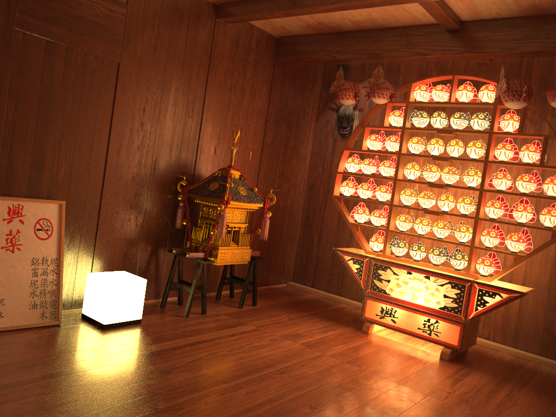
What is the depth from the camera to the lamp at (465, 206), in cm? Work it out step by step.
Opposite edges: (456, 204), (476, 204)
Physical size parallel to the image plane ≈ 16.0 cm
Size in the image = 476 − 456 = 20 px
Focal length ≈ 480 px
Distance from the camera = focal length × physical size ÷ size in the image = 480 × 16.0 ÷ 20 = 384.0 cm
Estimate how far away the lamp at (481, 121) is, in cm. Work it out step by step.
Opposite edges: (470, 120), (490, 120)
Physical size parallel to the image plane ≈ 16.0 cm
Size in the image = 490 − 470 = 20 px
Distance from the camera = focal length × physical size ÷ size in the image = 480 × 16.0 ÷ 20 = 384.0 cm
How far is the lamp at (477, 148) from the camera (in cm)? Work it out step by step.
Opposite edges: (466, 149), (485, 149)
Physical size parallel to the image plane ≈ 15.4 cm
Size in the image = 485 − 466 = 19 px
Distance from the camera = focal length × physical size ÷ size in the image = 480 × 15.4 ÷ 19 = 389.1 cm
